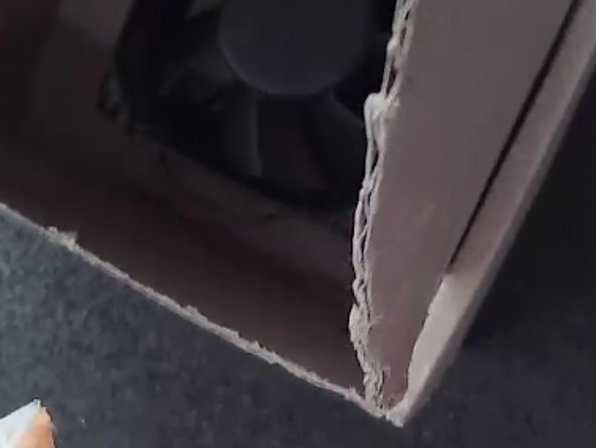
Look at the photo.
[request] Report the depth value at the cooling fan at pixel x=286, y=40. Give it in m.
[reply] 0.223 m.
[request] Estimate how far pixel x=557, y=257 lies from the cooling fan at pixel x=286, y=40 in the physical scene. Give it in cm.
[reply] 9.5 cm.
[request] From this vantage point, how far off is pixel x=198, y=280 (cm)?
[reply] 19.4 cm.
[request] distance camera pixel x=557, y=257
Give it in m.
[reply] 0.235 m.
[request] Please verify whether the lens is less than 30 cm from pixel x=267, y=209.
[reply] Yes.
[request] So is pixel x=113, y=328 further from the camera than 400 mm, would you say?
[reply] No.
